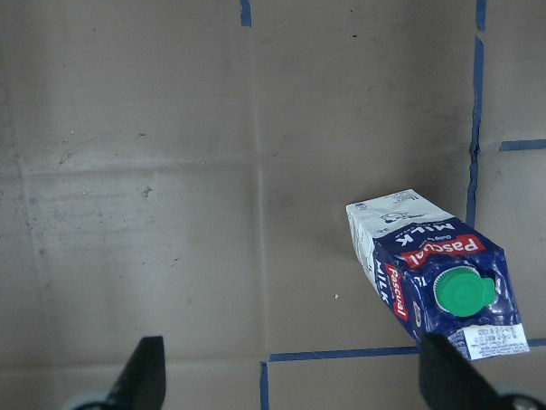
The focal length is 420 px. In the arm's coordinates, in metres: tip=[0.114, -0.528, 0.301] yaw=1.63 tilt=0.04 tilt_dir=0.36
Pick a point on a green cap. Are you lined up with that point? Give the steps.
Green cap: pixel (462, 292)
Spot straight below the gripper: (267, 205)
Error right in the picture ≈ 0.123 m
Error up in the picture ≈ -0.028 m
Picture right, in the arm's axes = (cos(yaw), sin(yaw)) = (cos(1.63), sin(1.63)) = (-0.059, 0.998)
Picture up, in the arm's axes = (-sin(yaw), cos(yaw)) = (-0.998, -0.059)
Move = error right * picture right + error up * picture up = 0.123 * (-0.059, 0.998) + (-0.028) * (-0.998, -0.059) = (0.021, 0.124) m
Goal = tip + move = (0.114, -0.528) + (0.021, 0.124) = (0.135, -0.404) m
Length of the move = sqrt(0.021^2 + 0.124^2) = 0.126 m
Lined up (within 0.02 m)? 0.126 >= 0.02, so no
